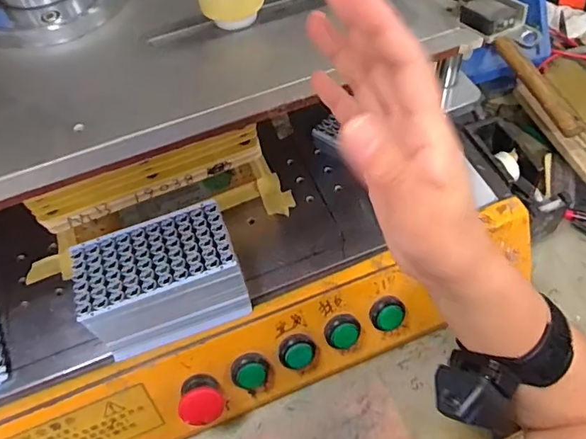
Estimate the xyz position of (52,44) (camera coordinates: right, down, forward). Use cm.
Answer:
(-18.7, -13.6, 38.8)

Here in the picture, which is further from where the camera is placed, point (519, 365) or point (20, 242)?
point (20, 242)

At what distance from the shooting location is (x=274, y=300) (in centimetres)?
41.5

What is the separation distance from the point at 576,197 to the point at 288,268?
1.110 ft

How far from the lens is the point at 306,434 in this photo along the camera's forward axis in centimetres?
43.5

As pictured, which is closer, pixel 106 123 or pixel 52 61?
pixel 106 123

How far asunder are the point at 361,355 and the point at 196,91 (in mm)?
277

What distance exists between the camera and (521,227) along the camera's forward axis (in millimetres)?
446

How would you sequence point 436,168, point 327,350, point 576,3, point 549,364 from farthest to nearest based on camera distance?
1. point 576,3
2. point 327,350
3. point 549,364
4. point 436,168

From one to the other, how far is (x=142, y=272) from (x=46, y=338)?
0.418 ft

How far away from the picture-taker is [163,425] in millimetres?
423

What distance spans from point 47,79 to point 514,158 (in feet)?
1.43

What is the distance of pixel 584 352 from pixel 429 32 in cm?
25.7

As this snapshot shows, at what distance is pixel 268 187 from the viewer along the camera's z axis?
485 millimetres

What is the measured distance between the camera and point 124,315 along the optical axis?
13.97 inches

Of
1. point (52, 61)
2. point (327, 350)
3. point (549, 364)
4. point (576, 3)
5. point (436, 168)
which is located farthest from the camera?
point (576, 3)

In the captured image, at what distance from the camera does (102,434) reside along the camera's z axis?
0.41m

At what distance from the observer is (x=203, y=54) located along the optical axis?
1.192 ft

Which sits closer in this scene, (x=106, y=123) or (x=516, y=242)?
(x=106, y=123)

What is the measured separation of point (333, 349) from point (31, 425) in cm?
24.8

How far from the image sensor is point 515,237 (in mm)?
449

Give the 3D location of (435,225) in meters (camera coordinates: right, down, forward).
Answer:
(0.067, 0.003, 0.229)

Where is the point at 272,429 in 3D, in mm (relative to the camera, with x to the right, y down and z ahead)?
(-18, 188, 439)
